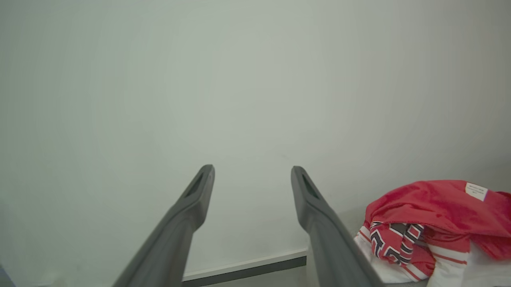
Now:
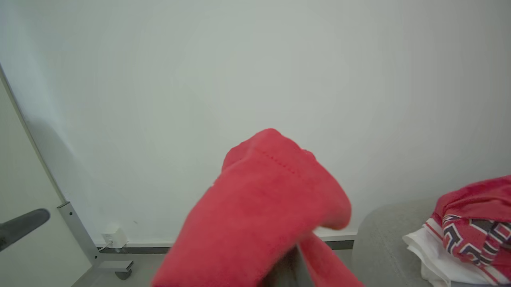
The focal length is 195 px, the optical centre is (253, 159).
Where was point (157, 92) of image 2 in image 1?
[100, 122]
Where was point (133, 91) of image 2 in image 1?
[71, 122]
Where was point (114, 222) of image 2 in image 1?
[51, 271]
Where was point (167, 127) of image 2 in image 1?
[112, 158]
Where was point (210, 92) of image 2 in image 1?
[158, 121]
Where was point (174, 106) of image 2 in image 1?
[119, 135]
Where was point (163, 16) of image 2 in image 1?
[106, 47]
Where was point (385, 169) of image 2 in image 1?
[330, 184]
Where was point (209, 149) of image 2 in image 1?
[160, 178]
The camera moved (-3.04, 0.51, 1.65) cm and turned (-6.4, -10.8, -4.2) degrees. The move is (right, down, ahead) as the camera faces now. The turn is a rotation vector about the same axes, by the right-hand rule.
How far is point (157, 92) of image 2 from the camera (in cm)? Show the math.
Same point in image 1: (100, 122)
Lens distortion: small
Without the rotation = (100, 122) rotated by (6.4, 10.8, 4.2) degrees = (152, 96)
Parallax in x = 152 - 157 = -5 px, too small to triangulate
Depth by eye ≈ 64.6 cm
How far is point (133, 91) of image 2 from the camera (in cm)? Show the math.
Same point in image 1: (71, 122)
Lens distortion: too large to triangulate
Depth by eye ≈ 66.3 cm
